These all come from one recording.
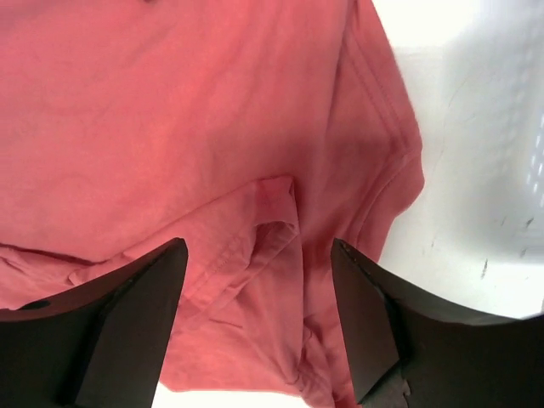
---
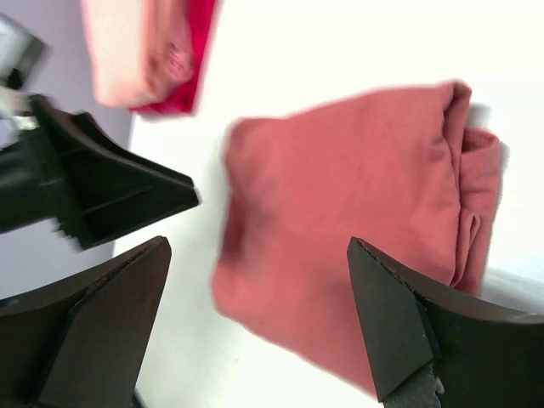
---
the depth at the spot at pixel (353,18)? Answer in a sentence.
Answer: The depth is 29.2 cm.
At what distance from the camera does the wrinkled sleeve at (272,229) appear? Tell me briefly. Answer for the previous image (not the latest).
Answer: Depth: 22.9 cm.
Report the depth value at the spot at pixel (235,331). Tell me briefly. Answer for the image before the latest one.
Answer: Around 28.3 cm.
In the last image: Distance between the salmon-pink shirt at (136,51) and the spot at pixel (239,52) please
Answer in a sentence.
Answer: It comes to 14.1 cm.
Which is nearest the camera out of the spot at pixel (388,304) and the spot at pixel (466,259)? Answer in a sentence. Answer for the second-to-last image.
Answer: The spot at pixel (388,304) is in front.
